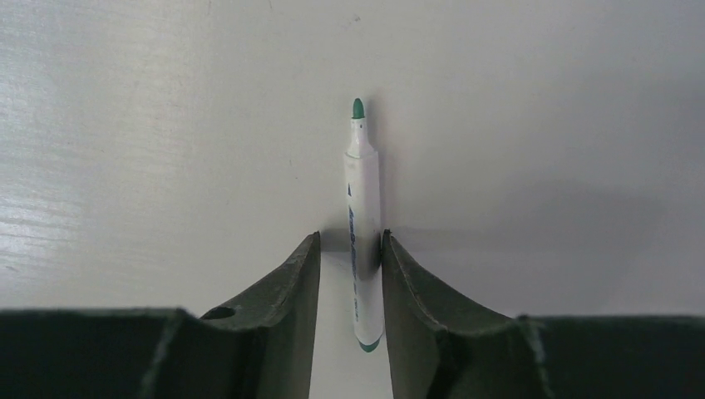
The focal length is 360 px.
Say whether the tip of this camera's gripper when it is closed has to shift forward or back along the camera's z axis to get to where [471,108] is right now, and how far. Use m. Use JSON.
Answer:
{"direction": "back", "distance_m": 0.018}

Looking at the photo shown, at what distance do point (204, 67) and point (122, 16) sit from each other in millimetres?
30

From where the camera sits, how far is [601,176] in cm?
14.2

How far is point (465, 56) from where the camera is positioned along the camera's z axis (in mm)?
124

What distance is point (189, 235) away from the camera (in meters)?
0.15

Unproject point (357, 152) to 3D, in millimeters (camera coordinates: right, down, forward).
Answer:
(1, -17, 132)

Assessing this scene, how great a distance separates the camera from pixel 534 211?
149 mm

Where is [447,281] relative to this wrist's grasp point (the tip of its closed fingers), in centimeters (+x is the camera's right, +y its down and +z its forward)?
(4.3, 2.0, 1.3)

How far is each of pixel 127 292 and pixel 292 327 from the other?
0.439 ft

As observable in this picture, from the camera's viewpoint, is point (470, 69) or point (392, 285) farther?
point (470, 69)

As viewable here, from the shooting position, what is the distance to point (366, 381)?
0.616ft

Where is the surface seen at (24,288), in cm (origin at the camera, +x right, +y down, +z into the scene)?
(-15.2, 4.1, 16.3)

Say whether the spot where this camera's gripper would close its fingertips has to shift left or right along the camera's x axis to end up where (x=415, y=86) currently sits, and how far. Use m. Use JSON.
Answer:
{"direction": "right", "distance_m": 0.023}

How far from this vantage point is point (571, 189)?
0.475ft

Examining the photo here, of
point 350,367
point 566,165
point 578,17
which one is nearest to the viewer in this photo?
point 578,17

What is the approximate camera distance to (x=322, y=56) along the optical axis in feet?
0.41

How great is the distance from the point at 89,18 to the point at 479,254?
171mm

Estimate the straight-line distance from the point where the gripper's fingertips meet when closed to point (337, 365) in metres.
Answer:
0.08

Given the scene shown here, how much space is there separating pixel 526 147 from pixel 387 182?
2.18 inches

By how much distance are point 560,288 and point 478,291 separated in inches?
1.51

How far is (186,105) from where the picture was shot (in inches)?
5.13

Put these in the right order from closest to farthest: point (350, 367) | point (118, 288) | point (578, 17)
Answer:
point (578, 17) < point (118, 288) < point (350, 367)

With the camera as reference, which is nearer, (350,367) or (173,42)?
(173,42)

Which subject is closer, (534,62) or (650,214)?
(534,62)

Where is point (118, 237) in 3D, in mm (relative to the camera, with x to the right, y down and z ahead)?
(-102, 16, 152)

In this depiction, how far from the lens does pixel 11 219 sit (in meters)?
0.15

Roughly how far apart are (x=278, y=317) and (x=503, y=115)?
4.28 inches
